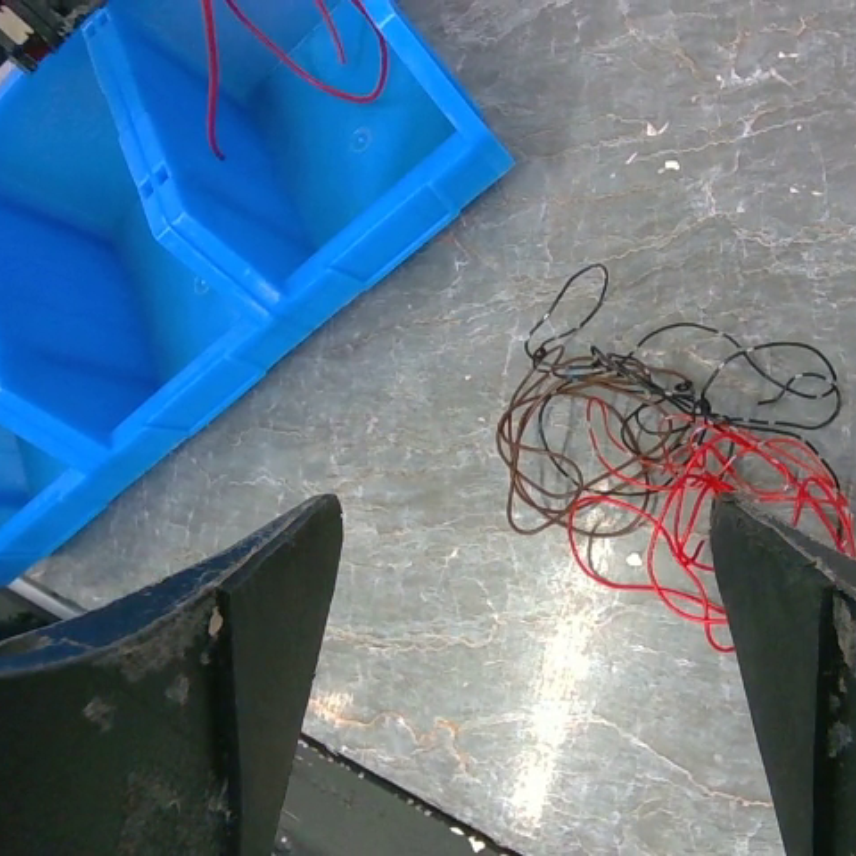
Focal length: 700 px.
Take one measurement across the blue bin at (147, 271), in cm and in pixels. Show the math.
Actual span ≈ 24.6 cm
Edge pixels: (6, 85), (252, 382)
Apparent span = √((252 − 6)² + (382 − 85)²) = 386 px
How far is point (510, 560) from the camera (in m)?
0.358
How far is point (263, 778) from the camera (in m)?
0.106
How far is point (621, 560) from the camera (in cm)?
33.5
